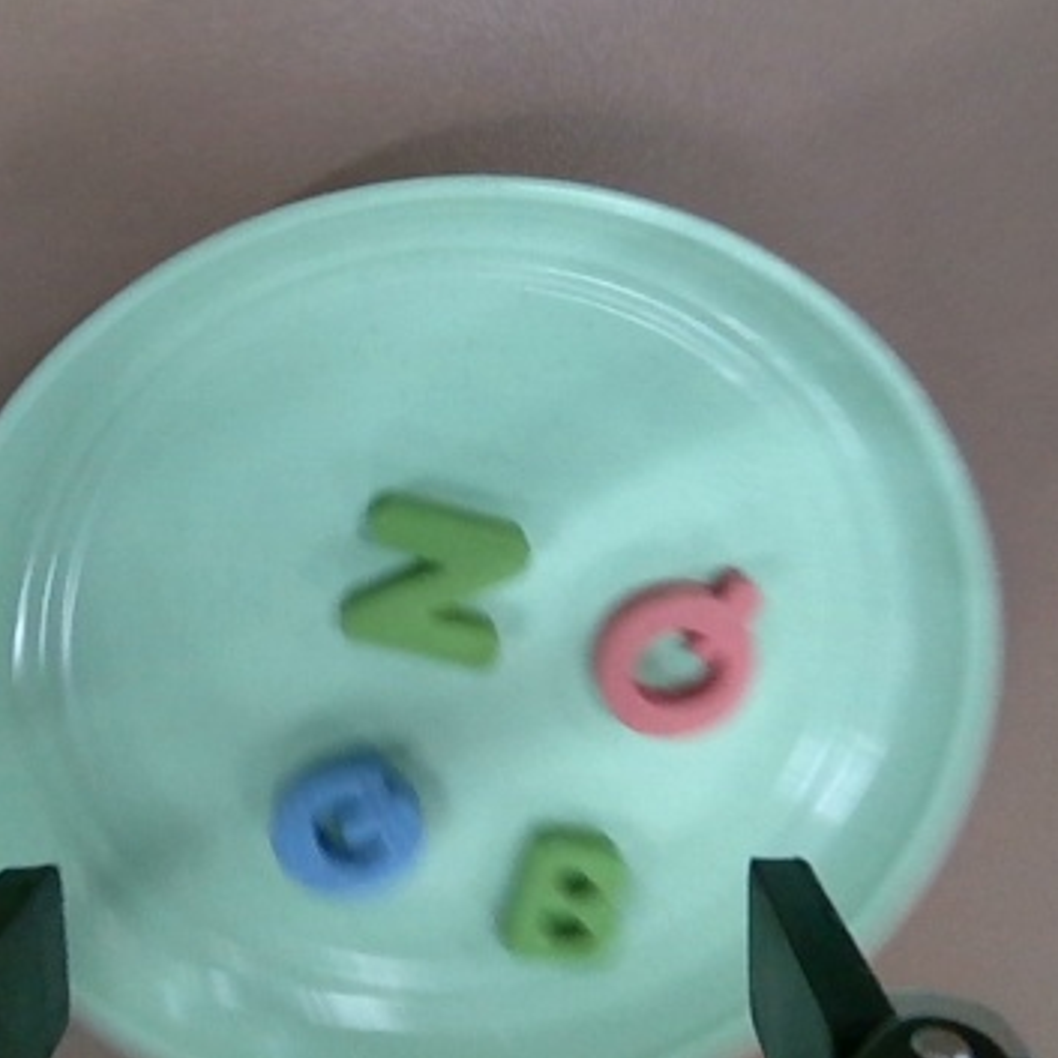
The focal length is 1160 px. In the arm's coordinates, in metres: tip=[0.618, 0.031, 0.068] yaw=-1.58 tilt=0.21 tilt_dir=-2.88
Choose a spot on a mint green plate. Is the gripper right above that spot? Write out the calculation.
Mint green plate: at (579, 364)
Spot straight below the gripper: (404, 646)
Gap right in the image ≈ 0.034 m
Gap up in the image ≈ 0.057 m
Image right, in the arm's axes = (cos(yaw), sin(yaw)) = (cos(-1.58), sin(-1.58)) = (-0.009, -1.000)
Image up, in the arm's axes = (-sin(yaw), cos(yaw)) = (1.000, -0.009)
Move = gap right × image right + gap up × image up = 0.034 × (-0.009, -1.000) + 0.057 × (1.000, -0.009) = (0.057, -0.035) m
Goal = tip + move = (0.618, 0.031) + (0.057, -0.035) = (0.675, -0.004) m
Length of the move = √(0.057² + (-0.035)²) = 0.067 m
Lined up (within 0.02 m)? 0.067 ≥ 0.02, so no
